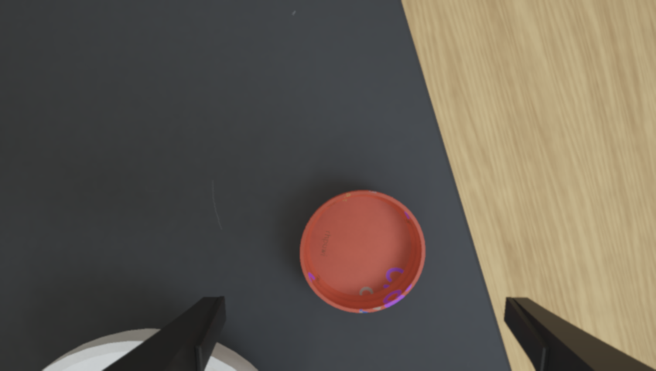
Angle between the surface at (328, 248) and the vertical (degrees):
90°
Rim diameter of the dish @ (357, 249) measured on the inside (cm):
5 cm
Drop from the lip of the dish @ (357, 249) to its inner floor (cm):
1 cm
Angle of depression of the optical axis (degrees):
82°
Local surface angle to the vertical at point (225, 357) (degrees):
4°
